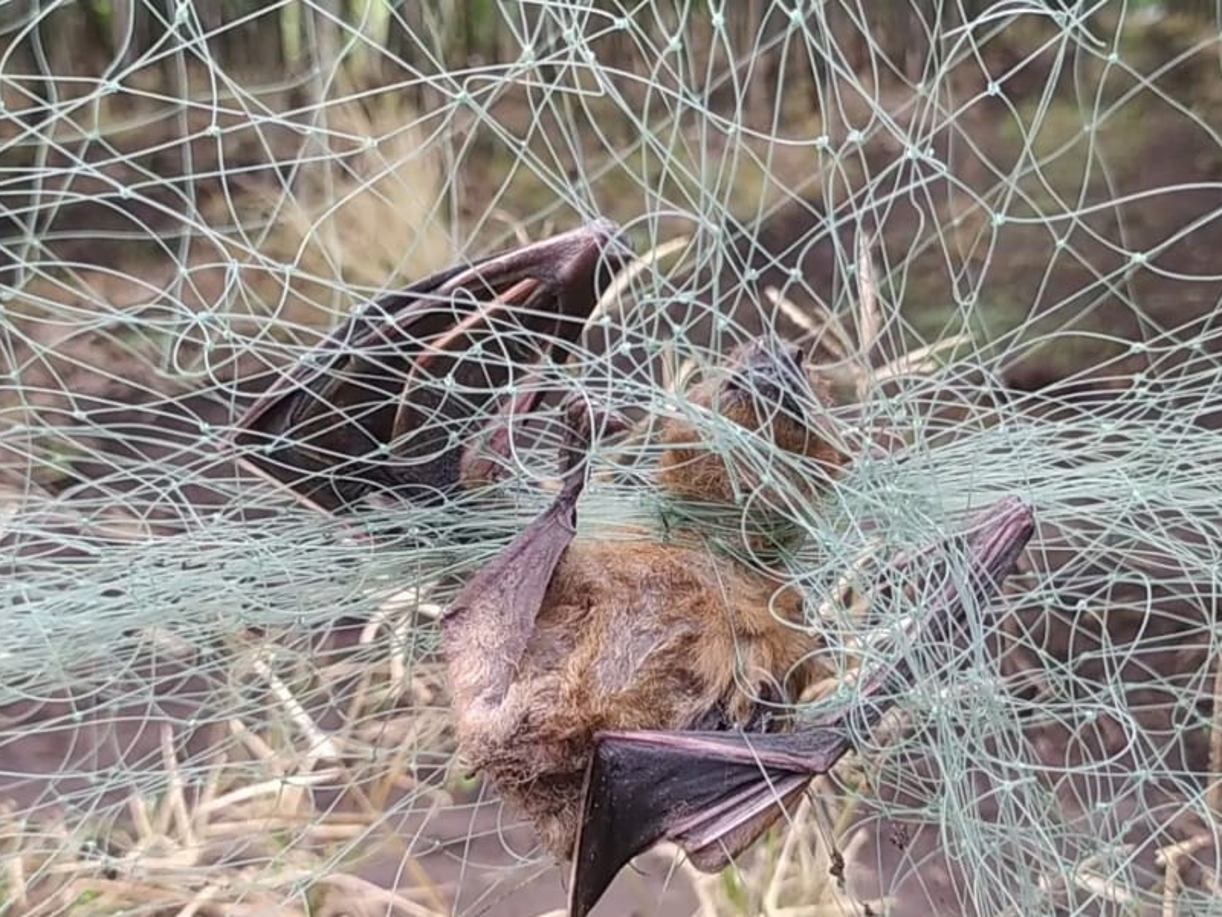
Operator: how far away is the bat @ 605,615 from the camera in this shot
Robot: 41.6 centimeters
